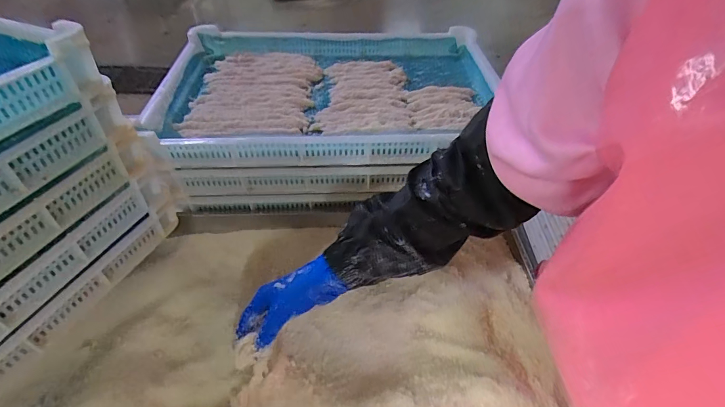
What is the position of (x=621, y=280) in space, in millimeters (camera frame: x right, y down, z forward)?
(163, 49, 233)

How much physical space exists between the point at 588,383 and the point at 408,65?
0.678m

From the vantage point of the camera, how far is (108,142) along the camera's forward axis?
1.477 ft

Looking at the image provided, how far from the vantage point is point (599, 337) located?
25.8 cm

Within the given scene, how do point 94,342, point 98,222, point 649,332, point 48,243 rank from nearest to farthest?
point 649,332, point 48,243, point 98,222, point 94,342

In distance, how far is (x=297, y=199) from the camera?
0.612 metres

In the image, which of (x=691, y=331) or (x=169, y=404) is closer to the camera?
(x=691, y=331)

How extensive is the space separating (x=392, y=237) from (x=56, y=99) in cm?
39.0

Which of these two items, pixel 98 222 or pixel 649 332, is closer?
pixel 649 332

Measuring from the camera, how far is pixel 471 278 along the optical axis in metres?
0.570

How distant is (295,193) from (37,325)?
358 mm

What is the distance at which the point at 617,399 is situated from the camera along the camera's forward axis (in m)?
0.248

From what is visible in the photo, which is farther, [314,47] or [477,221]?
[314,47]

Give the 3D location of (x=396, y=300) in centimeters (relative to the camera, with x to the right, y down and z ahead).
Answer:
(5.3, 14.9, 56.8)

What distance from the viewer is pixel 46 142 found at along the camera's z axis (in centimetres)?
39.3

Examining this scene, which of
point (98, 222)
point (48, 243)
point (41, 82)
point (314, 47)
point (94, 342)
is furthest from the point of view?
point (314, 47)

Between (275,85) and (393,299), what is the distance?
1.433 ft

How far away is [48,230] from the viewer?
41.8cm

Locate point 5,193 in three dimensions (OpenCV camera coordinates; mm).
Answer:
(-358, -10, 371)

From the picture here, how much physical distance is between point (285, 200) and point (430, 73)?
0.412 metres

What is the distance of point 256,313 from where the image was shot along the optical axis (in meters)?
0.464

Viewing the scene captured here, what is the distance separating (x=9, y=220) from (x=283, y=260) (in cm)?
35.6

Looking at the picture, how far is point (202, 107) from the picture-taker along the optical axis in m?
0.644
